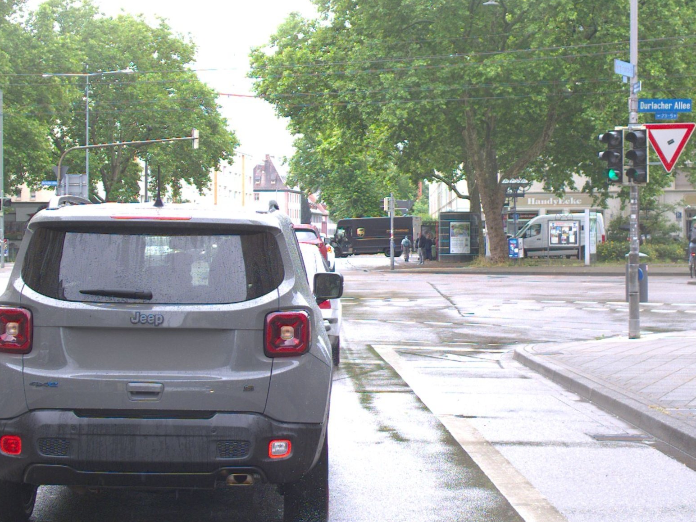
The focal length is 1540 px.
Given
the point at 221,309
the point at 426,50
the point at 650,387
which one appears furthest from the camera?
the point at 426,50

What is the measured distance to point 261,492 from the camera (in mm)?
7416

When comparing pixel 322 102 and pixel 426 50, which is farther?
pixel 322 102

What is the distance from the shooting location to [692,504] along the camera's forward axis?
29.5 ft

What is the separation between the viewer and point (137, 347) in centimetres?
701

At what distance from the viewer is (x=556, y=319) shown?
2793 centimetres

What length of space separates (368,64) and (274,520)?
190 feet

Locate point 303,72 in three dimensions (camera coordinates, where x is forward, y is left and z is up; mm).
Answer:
(66676, 1911, 8080)

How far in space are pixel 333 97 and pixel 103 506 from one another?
60.2 m

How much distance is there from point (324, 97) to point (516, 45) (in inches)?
465

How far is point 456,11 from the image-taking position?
64118 mm

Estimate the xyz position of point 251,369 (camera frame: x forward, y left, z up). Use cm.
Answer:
(706, 44, -49)

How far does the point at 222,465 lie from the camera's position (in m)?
6.99

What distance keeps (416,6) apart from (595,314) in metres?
36.5

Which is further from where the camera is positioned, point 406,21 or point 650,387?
point 406,21

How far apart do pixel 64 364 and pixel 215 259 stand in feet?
2.75

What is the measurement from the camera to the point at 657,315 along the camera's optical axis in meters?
28.8

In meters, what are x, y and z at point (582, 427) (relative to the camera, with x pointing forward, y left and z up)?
(12.74, -1.93, -1.36)

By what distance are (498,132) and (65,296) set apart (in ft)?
237

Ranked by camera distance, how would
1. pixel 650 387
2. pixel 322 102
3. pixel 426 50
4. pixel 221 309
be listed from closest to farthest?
pixel 221 309 → pixel 650 387 → pixel 426 50 → pixel 322 102

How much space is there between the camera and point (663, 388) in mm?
14362

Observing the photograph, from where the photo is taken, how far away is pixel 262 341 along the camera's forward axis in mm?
7059
